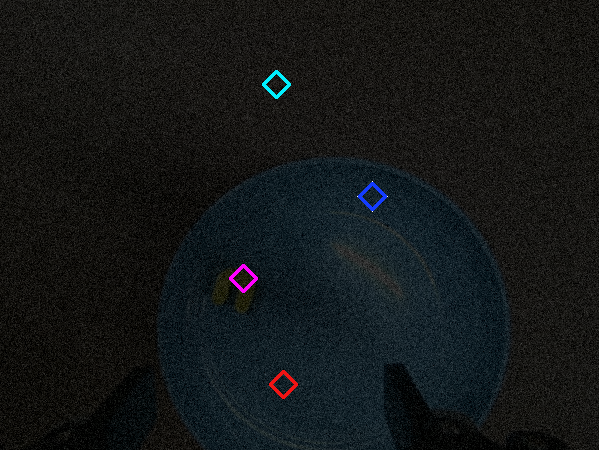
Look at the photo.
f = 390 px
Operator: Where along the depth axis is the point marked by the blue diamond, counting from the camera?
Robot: ~0.225 m
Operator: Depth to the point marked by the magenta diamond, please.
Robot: ~0.227 m
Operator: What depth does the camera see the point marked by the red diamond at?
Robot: ~0.234 m
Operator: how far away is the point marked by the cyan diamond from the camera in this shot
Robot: ~0.232 m
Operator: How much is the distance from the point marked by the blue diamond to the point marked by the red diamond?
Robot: ~0.124 m
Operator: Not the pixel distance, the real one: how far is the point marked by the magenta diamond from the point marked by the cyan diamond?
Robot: ~0.117 m
